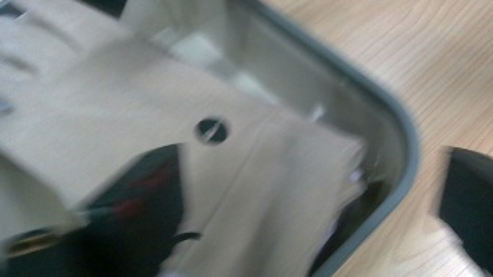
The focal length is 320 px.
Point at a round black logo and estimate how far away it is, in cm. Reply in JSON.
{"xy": [212, 128], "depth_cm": 14.1}
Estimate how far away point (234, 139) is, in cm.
14.0
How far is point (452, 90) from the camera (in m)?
0.24
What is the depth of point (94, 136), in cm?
13.9
